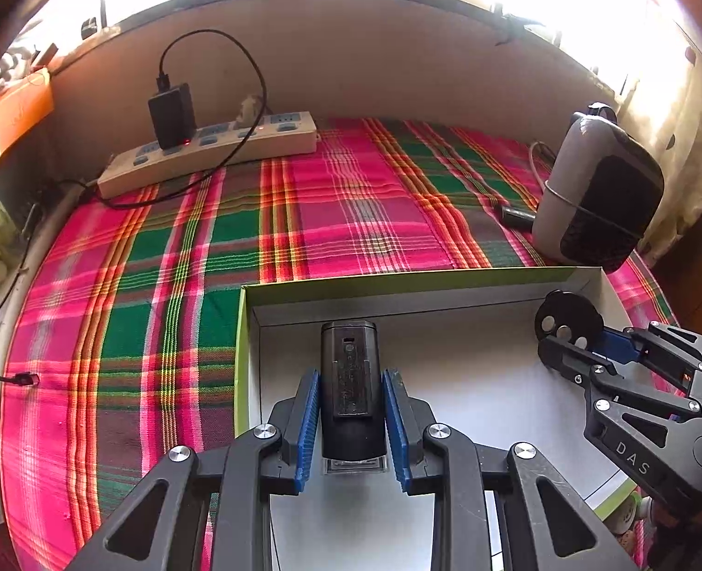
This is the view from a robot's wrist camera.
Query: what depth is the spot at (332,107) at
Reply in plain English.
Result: 33.6 centimeters or so.
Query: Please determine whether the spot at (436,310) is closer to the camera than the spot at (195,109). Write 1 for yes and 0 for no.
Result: 1
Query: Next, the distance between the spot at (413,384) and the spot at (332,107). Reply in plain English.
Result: It comes to 36.2 centimeters.
